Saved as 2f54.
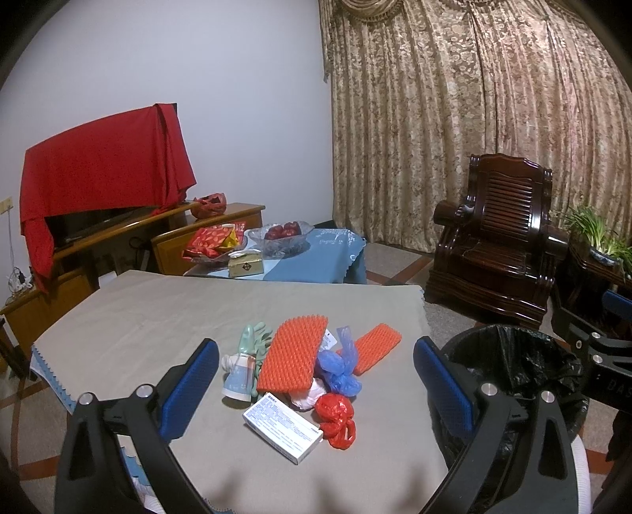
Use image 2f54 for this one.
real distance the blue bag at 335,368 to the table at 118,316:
0.702 metres.
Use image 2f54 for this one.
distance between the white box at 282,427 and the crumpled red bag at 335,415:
0.075 metres.
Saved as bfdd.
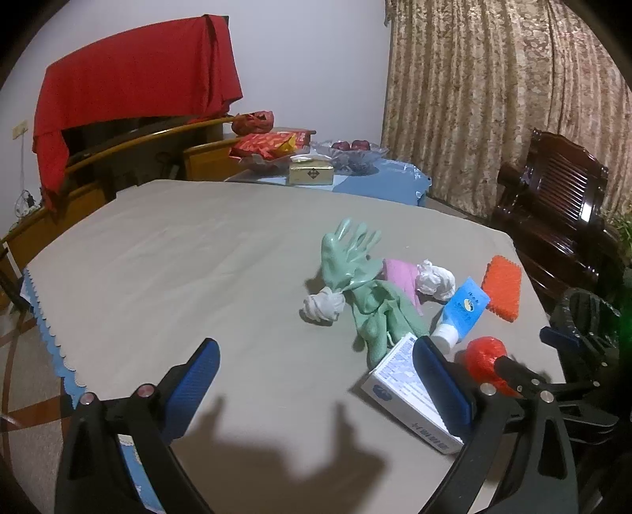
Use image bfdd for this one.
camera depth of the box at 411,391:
0.153 metres.
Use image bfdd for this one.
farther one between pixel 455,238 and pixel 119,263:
Pixel 455,238.
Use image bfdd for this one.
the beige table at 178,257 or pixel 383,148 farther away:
Pixel 383,148.
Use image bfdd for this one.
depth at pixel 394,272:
0.286 metres.
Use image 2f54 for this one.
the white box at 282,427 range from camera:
0.276 metres.
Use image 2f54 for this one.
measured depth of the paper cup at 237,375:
0.329 metres.
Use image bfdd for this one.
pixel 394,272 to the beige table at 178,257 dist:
0.329 metres.
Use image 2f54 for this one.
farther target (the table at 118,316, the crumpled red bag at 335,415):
The table.
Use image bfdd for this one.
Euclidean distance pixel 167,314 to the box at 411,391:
0.275 metres.
